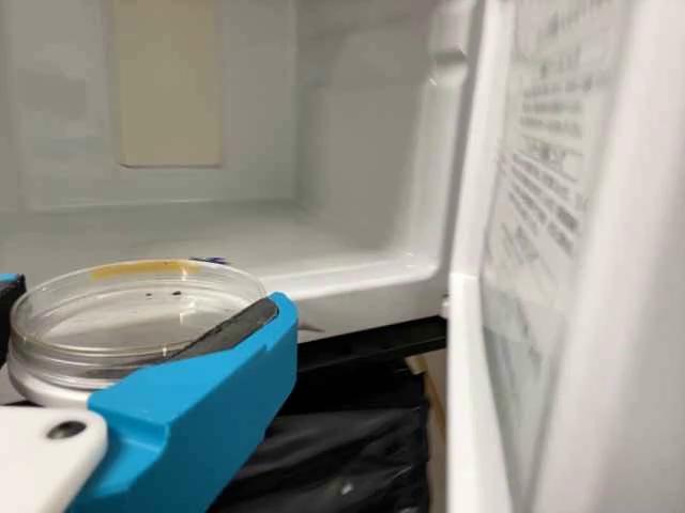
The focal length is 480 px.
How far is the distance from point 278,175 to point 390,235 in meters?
0.20

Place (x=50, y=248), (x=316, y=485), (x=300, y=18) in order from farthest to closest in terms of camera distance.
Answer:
1. (x=300, y=18)
2. (x=50, y=248)
3. (x=316, y=485)

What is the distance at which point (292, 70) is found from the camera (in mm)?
503

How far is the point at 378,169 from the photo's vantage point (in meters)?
0.39

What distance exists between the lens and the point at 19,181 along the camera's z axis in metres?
0.43

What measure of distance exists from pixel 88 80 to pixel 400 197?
302mm

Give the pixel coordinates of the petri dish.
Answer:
[130, 319]

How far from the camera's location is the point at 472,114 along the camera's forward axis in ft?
0.93

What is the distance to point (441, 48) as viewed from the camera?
0.32 meters

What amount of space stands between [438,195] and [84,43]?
0.34m

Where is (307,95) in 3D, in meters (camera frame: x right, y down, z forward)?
(-0.035, -0.162, 0.489)

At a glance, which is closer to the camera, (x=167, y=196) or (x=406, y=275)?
(x=406, y=275)

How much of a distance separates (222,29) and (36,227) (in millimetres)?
246

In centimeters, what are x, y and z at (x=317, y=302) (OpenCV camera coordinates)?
(-1.6, 2.9, 29.8)

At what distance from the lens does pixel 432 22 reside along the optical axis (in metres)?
0.33

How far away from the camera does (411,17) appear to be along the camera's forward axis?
0.34m

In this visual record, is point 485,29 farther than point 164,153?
No

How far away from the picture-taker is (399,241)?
1.215 ft
